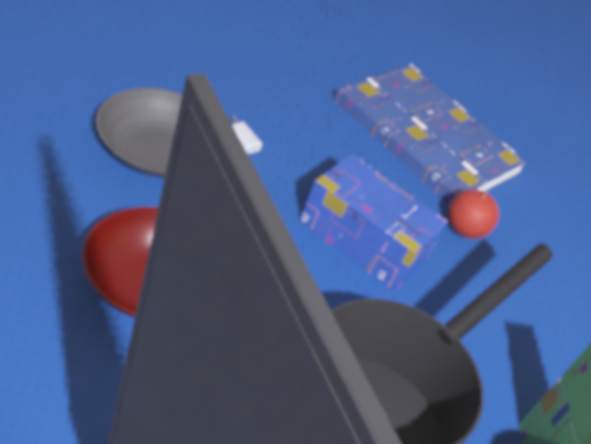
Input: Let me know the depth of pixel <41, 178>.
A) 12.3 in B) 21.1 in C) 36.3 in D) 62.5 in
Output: C
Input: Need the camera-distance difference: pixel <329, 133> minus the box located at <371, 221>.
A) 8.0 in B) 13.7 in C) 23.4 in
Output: A
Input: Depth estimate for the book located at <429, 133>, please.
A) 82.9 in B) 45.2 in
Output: B
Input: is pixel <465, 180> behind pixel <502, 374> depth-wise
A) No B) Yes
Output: B
